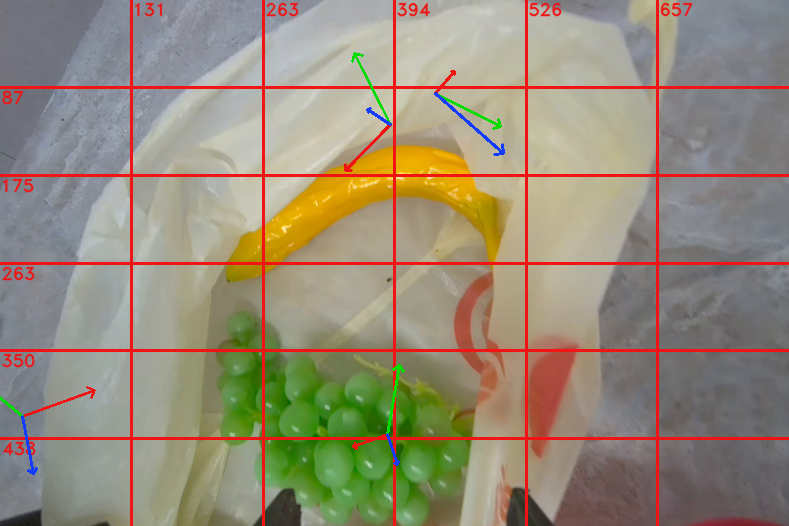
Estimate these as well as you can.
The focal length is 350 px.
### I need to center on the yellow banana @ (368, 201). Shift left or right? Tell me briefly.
Looks like left.

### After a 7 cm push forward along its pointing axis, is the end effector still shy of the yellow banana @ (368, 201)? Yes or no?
Yes.

